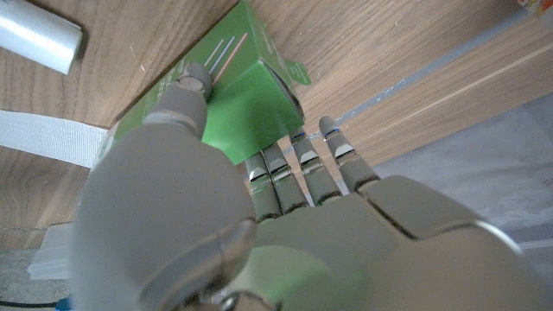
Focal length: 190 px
[request] How far is the surface at [266, 85] from where the picture was taken in inches? Round it.
[reply] 4 inches
[request] I'd like to know the distance between the surface at [466, 197] and the surface at [266, 85]. Answer in inches. Round it.
[reply] 19 inches
[request] delta depth the surface at [468, 74] vs the surface at [172, 18] in inches? Round it.
[reply] 5 inches
[request] What's the length of the vector from the surface at [273, 27] to the surface at [164, 15] in inches? Round it.
[reply] 3 inches
